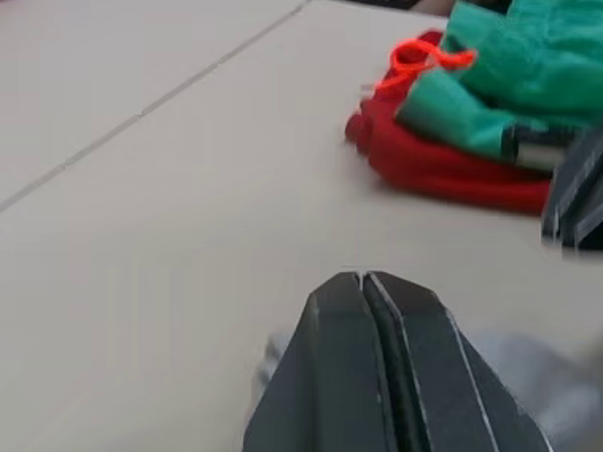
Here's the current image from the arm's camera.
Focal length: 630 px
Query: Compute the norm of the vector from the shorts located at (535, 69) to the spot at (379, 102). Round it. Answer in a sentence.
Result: As the crow flies, the shorts located at (535, 69) to the spot at (379, 102) is 9 centimeters.
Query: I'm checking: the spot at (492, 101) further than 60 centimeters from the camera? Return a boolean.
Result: False
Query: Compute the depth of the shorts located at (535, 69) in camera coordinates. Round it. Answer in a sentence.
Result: Seen from the camera, the shorts located at (535, 69) lie at a depth of 34 centimeters.
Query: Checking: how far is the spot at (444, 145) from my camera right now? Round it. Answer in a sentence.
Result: The depth of the spot at (444, 145) is 32 centimeters.
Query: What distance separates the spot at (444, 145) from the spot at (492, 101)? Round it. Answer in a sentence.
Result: The distance of the spot at (444, 145) from the spot at (492, 101) is about 5 centimeters.
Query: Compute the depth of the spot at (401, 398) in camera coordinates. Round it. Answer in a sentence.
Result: The camera is separated from the spot at (401, 398) by 7 centimeters.
